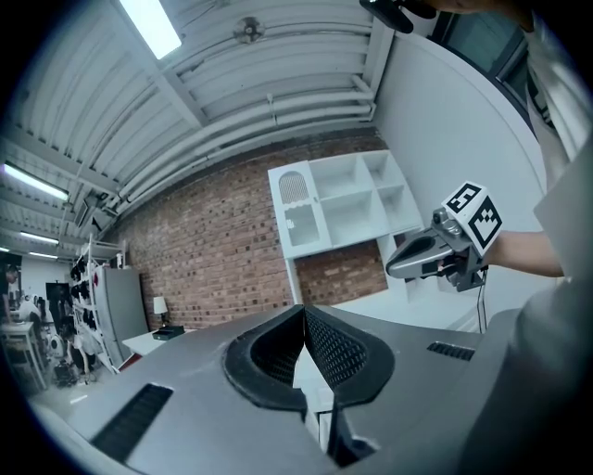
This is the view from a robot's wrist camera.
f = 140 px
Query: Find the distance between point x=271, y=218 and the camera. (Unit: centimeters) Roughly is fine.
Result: 120 cm
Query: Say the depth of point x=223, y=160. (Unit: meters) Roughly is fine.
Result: 1.36 m
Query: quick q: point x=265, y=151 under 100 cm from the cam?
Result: no
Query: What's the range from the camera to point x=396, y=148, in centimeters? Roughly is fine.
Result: 113 cm
